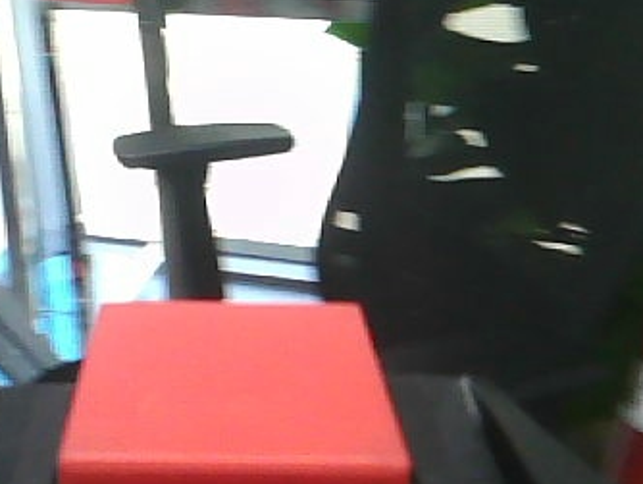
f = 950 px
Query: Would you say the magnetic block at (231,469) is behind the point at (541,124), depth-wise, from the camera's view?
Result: no
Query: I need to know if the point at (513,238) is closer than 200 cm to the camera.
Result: yes
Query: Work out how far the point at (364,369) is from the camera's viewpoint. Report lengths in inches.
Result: It's 3.8 in away.
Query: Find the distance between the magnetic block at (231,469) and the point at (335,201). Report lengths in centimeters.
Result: About 115.7 cm, straight-line.
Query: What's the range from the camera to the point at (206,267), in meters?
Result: Roughly 1.190 m.
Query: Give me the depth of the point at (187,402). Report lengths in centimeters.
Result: 8.7 cm, roughly.
